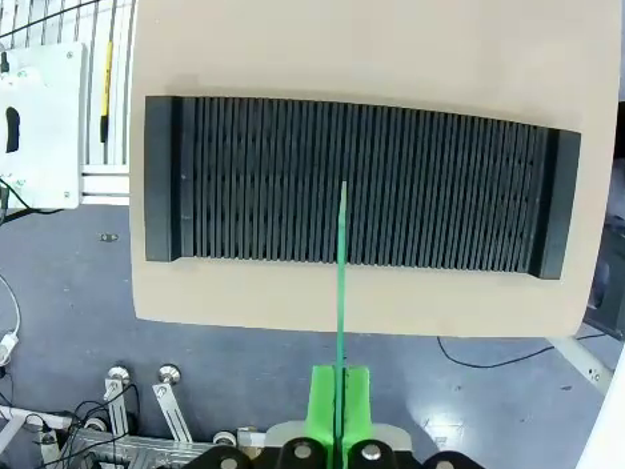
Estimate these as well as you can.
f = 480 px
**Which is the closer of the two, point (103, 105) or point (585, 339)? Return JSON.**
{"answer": "point (103, 105)"}

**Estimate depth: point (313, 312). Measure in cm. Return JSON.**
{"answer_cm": 57.2}

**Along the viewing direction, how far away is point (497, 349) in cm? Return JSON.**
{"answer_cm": 158.9}

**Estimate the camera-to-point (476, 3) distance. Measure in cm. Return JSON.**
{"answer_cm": 49.4}

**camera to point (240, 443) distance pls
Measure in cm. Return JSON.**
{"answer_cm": 156.5}

